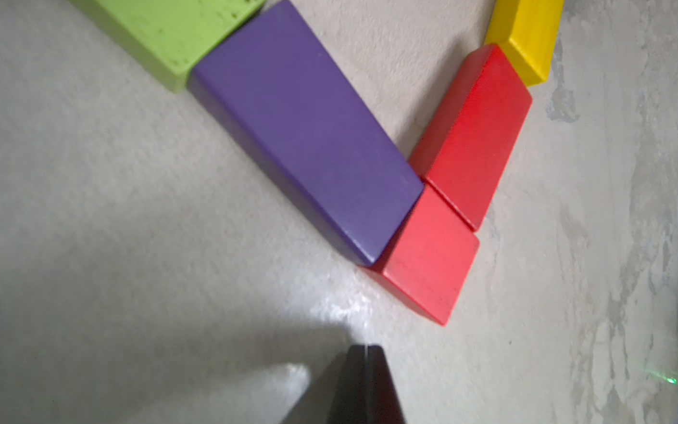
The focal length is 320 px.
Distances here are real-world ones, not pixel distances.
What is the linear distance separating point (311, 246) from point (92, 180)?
0.051m

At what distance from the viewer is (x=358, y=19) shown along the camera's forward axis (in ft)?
0.330

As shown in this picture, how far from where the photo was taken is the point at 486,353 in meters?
0.130

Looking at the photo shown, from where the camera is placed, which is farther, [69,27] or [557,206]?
[557,206]

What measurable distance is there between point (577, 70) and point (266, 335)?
20.4cm

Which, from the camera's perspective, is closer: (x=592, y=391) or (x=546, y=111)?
(x=546, y=111)

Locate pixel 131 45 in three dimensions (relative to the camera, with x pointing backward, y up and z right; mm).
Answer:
(-67, 32, -41)

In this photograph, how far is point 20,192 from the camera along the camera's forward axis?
0.068 meters

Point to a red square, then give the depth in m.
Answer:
[428, 255], 0.095 m

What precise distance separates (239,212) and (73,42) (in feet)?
0.154

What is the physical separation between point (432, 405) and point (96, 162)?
120 mm

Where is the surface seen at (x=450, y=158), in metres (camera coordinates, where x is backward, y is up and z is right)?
(-0.100, 0.016, 0.036)

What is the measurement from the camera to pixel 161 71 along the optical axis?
69 millimetres

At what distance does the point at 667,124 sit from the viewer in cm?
23.5

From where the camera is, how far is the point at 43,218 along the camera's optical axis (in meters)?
0.069

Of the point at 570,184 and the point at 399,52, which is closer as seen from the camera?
the point at 399,52

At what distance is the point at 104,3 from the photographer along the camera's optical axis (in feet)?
0.196

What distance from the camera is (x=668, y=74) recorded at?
9.44 inches
